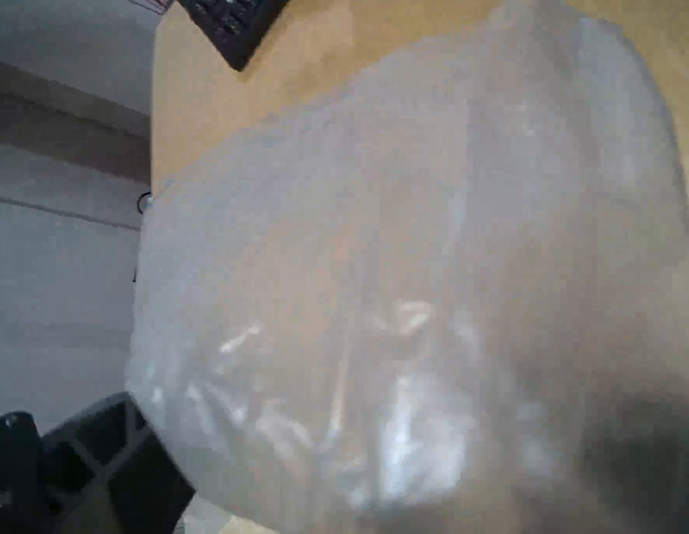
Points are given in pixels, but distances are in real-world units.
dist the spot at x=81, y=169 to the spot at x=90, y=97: 39.1 centimetres
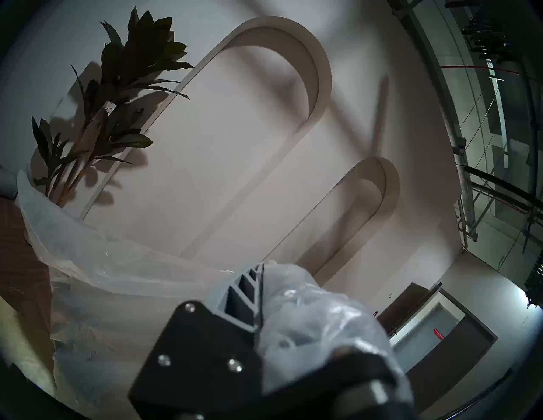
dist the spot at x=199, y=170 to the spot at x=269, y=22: 111.2 centimetres
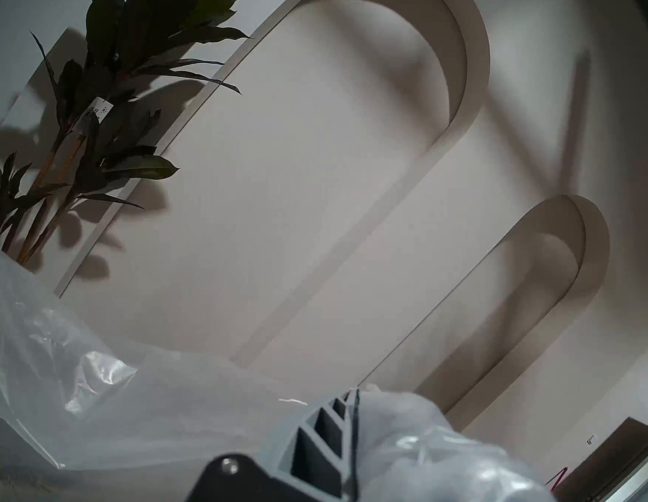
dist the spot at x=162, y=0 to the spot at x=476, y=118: 115.0 centimetres
